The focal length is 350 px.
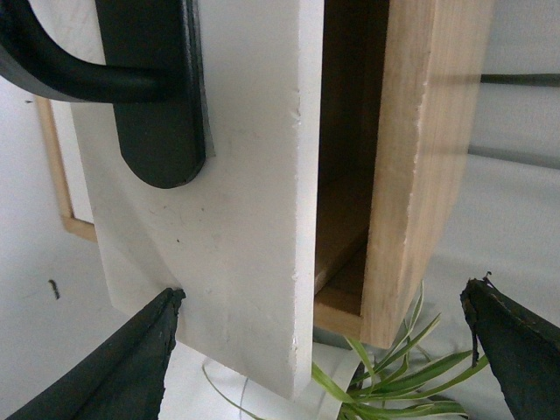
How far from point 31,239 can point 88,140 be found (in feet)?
0.46

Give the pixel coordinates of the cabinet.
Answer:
(429, 157)

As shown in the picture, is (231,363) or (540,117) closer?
(231,363)

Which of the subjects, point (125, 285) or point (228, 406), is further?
point (228, 406)

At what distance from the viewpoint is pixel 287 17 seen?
0.06m

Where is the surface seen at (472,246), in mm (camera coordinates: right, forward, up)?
(213, 384, -35)

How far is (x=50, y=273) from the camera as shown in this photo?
0.717 feet

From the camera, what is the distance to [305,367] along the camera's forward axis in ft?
0.31

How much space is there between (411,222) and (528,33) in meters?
0.29

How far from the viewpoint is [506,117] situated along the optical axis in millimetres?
319

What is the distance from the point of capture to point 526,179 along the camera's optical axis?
0.33 m

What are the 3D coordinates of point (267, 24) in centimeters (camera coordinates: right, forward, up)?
(-0.2, 6.6, 3.6)

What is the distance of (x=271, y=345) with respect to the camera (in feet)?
0.30

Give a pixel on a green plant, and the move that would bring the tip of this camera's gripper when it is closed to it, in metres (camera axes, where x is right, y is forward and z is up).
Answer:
(394, 376), offset (0.142, 0.355, -0.191)

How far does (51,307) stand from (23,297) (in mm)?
19

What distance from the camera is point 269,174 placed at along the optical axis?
76 mm

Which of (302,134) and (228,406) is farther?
(228,406)

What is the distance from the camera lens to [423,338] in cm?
43.2

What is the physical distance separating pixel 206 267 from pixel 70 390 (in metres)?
0.04
